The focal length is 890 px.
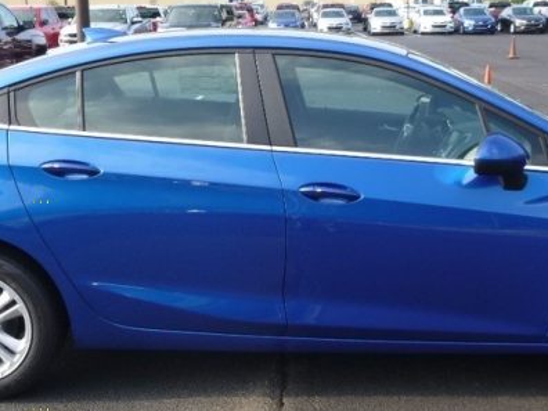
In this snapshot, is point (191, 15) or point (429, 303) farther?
point (191, 15)

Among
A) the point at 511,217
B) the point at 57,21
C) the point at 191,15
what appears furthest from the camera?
the point at 57,21

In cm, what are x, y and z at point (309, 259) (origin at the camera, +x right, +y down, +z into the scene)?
(15, 22, 374)

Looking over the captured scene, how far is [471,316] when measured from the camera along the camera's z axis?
3.81 metres

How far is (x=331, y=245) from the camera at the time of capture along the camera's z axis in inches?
146

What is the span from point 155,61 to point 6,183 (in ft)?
2.75

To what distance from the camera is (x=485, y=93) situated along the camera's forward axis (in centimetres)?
389

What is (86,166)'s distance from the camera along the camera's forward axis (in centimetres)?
381

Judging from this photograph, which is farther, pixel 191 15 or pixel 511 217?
pixel 191 15

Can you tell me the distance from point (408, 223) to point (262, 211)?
1.99 ft

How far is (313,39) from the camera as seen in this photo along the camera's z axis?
13.3 ft

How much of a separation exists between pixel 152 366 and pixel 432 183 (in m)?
1.67

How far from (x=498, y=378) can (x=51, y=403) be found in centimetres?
202

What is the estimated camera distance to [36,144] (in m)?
3.88

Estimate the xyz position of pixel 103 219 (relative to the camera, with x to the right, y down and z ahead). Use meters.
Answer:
(-0.72, 0.05, 3.79)

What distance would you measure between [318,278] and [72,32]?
64.6 ft

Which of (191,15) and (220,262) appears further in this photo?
(191,15)

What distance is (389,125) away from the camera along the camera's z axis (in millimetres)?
3918

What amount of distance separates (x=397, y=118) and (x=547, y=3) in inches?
2049

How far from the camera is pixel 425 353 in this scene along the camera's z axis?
3956 millimetres

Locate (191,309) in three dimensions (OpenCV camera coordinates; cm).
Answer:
(-35, 44, 387)

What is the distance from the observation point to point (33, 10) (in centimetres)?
2813

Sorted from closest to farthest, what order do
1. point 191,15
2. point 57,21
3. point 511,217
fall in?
point 511,217 < point 191,15 < point 57,21
